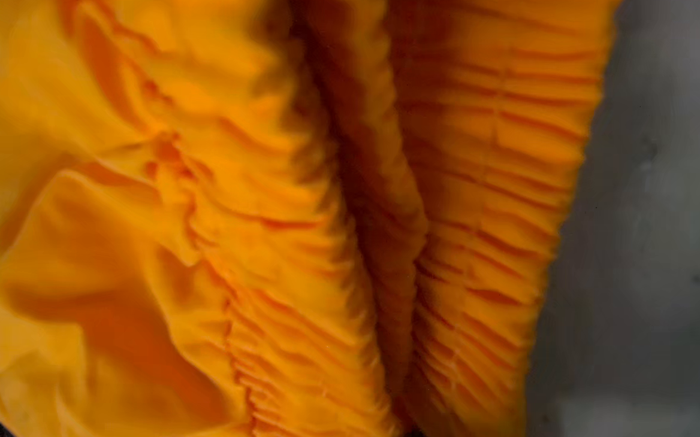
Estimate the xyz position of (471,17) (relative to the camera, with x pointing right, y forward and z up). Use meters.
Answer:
(0.019, 0.062, 0.029)

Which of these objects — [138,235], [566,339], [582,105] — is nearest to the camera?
[582,105]

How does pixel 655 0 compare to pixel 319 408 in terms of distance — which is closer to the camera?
pixel 655 0

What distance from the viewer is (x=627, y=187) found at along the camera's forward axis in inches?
2.68

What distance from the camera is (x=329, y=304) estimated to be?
0.240 ft

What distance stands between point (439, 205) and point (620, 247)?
0.03m

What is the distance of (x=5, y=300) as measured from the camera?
11.8 centimetres

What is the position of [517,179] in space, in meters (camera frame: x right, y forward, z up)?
(0.029, 0.067, 0.006)

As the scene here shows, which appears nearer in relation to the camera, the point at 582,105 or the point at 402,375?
the point at 582,105

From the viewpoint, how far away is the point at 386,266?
7.8 cm

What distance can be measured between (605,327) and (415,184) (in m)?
0.04

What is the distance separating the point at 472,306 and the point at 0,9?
4.71 inches

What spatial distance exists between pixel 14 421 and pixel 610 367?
184 millimetres

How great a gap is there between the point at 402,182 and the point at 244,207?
28 millimetres

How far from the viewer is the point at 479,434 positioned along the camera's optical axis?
0.250 ft

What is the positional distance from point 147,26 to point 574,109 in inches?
2.51

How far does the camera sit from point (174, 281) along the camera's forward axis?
0.317 feet

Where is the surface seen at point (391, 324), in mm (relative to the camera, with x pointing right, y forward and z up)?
(9, 81, -20)

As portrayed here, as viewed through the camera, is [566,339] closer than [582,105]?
No

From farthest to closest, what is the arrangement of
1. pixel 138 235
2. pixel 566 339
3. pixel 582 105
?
1. pixel 138 235
2. pixel 566 339
3. pixel 582 105

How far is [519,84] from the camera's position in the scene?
0.204ft

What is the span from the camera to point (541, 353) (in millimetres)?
84

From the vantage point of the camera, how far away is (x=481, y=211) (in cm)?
7.1
